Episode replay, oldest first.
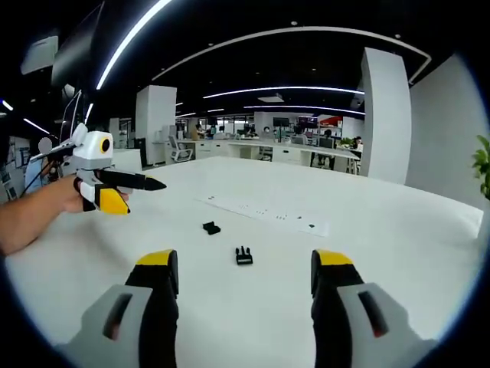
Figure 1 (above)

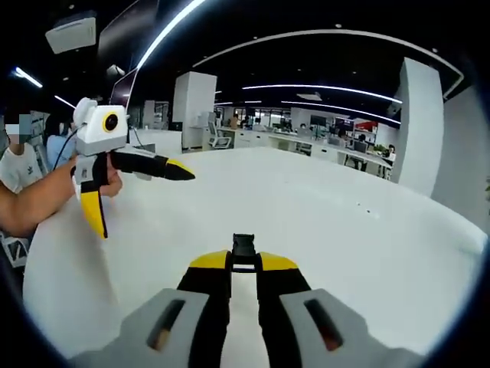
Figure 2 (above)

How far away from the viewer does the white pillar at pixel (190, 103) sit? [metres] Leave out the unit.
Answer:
4.103
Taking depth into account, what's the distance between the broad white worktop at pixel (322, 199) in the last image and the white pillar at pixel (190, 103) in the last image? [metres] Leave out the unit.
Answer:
4.744
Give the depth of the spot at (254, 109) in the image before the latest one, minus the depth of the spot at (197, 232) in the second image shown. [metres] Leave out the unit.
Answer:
4.492
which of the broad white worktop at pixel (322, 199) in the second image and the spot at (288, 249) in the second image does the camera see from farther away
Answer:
broad white worktop at pixel (322, 199) in the second image
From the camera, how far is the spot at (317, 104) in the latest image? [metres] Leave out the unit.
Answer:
4.732
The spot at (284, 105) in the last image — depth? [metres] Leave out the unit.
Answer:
4.909
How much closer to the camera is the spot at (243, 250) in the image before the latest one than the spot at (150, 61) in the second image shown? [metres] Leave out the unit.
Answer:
2.598
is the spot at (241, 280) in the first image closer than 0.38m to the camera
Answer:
Yep
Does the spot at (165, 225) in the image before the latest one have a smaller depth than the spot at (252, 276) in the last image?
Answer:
Nope
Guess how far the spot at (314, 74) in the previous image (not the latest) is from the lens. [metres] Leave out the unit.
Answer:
3.072
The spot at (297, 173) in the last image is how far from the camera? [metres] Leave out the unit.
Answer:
0.572
